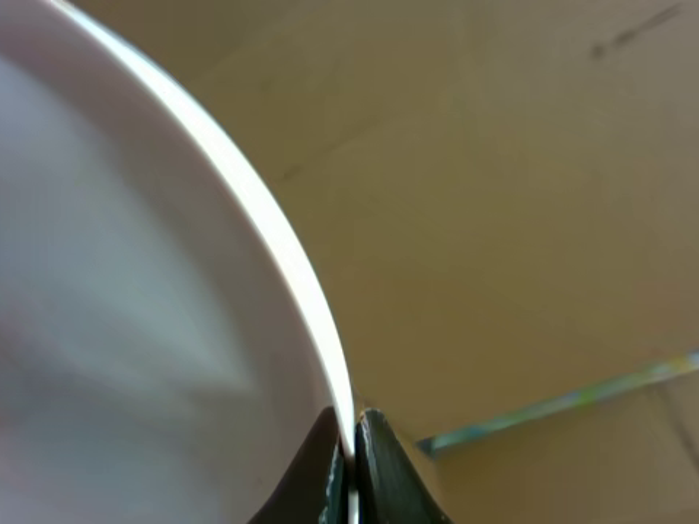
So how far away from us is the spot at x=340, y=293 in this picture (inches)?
27 in.
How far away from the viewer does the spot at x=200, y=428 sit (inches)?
5 in.
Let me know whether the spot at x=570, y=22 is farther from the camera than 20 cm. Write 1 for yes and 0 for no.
1
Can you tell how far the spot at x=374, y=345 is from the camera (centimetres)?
76 cm.
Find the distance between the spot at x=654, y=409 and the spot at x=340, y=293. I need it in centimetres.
59 cm.
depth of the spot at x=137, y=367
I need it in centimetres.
12 cm.
